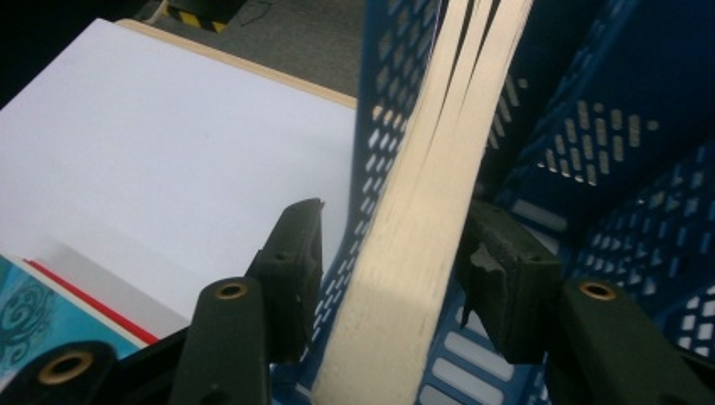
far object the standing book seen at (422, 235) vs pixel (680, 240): Pixel (680, 240).
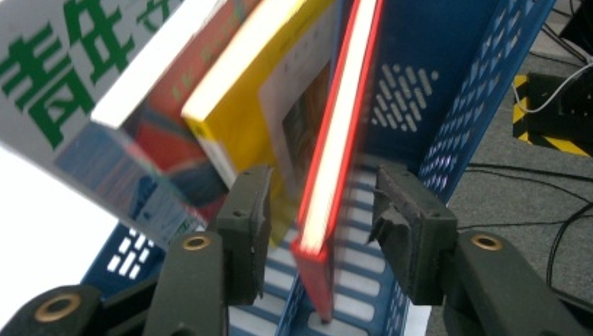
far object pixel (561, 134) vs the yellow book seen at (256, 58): Pixel (561, 134).
